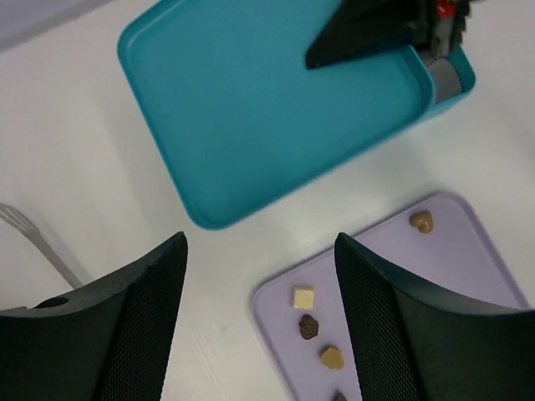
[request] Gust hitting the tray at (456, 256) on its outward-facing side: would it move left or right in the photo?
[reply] left
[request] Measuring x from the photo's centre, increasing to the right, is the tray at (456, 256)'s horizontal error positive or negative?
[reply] positive
